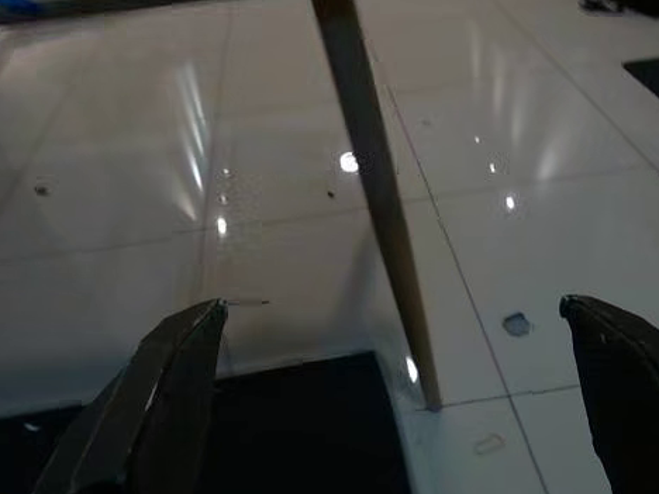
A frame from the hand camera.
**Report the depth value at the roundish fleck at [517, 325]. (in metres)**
Approximately 0.937 m.

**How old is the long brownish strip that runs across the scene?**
Its age cannot be determined from the photo.

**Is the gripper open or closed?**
It is open.

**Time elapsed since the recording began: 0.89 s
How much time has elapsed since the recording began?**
0.89 s

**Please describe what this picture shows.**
The picture shows a glossy, pale tiled floor with bright light reflections, scattered small specks, a long brownish strip and dark rectangular areas, with two dark gripper fingers at the lower edges.

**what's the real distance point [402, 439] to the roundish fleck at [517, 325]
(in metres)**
It's about 0.279 m.

